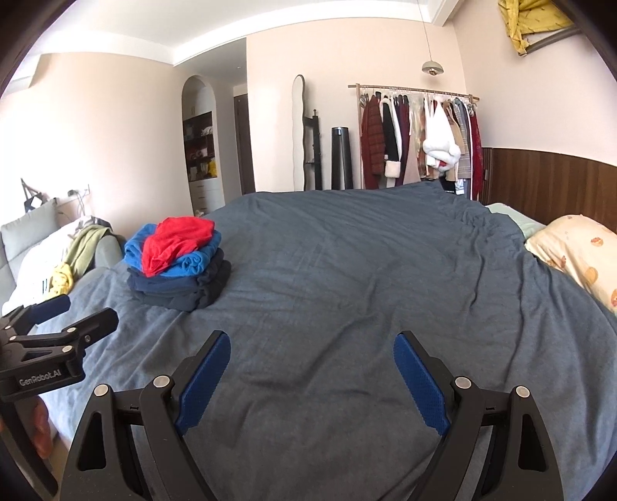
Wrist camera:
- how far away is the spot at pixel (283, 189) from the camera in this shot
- Roughly 2120 millimeters from the viewpoint.
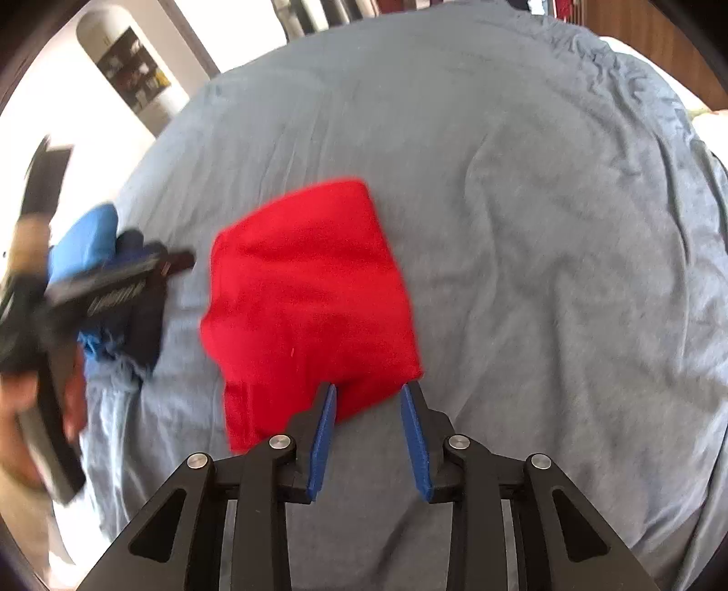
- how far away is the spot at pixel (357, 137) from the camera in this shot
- Roughly 279 millimeters from the viewpoint.
